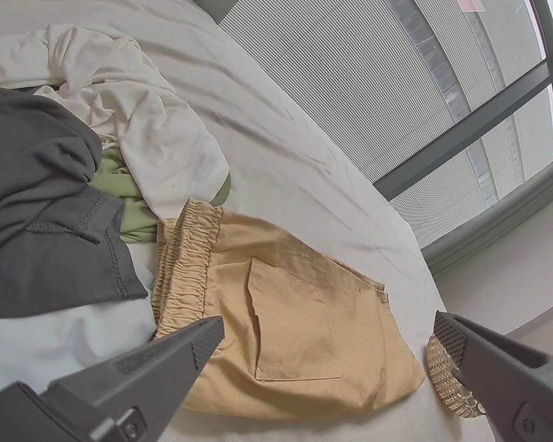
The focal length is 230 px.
pixel (317, 378) depth from viewpoint (cm): 19.3
pixel (439, 196) depth from viewpoint (cm): 129.9
pixel (279, 159) depth from viewpoint (cm): 48.6
pixel (382, 119) depth from viewpoint (cm): 109.3
pixel (142, 337) depth from viewpoint (cm): 13.9
pixel (425, 394) depth from viewpoint (cm): 35.0
dist pixel (439, 196) to pixel (199, 145) (cm): 159.6
